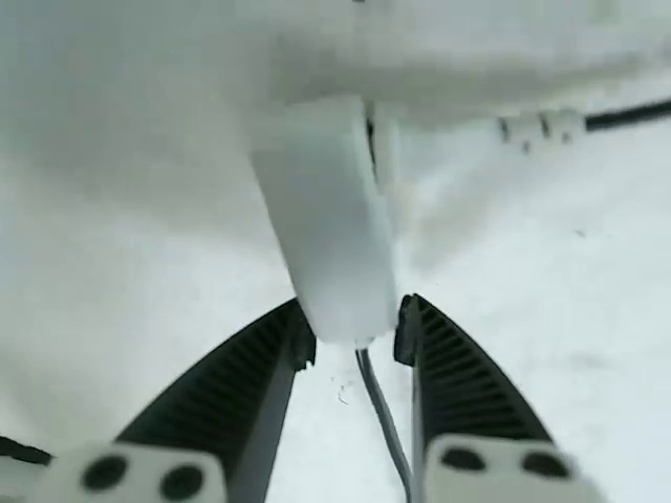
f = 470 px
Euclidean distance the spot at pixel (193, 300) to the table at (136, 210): 3.4 cm
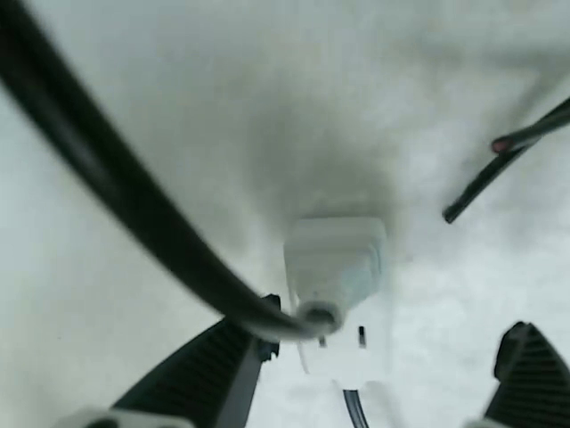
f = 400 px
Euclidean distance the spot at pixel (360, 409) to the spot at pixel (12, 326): 16.1 cm
